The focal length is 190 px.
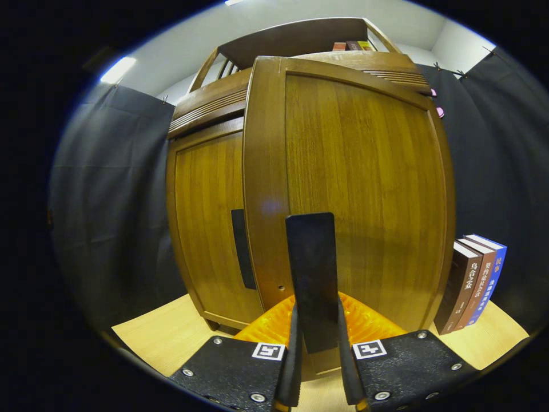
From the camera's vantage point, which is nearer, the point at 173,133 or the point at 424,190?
the point at 424,190

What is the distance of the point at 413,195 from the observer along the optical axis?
4.69 inches

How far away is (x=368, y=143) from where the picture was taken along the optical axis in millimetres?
119

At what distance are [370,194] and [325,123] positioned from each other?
6.8 cm

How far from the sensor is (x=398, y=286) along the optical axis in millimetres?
121

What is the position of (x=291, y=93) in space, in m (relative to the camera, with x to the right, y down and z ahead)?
(0.008, -0.095, 0.113)

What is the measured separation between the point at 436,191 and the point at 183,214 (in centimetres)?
27.6

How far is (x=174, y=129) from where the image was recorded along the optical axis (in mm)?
203

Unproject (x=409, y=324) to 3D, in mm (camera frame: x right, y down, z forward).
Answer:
(138, 151, 119)

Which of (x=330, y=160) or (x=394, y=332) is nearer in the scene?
(x=394, y=332)

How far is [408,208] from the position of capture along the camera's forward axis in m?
0.12

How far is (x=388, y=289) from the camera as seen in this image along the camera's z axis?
0.12 meters

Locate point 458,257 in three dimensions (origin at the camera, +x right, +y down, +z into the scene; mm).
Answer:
(180, 60, 105)

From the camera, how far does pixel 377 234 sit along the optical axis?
0.12 m

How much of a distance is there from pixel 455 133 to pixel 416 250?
438mm

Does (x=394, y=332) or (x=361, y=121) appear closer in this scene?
(x=394, y=332)

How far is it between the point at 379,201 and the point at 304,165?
0.211 feet

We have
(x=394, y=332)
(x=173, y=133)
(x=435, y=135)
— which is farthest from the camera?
(x=173, y=133)

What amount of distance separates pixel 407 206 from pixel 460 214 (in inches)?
14.13

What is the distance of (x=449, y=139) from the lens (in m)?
0.26

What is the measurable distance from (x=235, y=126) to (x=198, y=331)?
314mm

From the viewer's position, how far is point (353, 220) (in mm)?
120

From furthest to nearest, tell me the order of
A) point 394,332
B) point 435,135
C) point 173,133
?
point 173,133, point 435,135, point 394,332
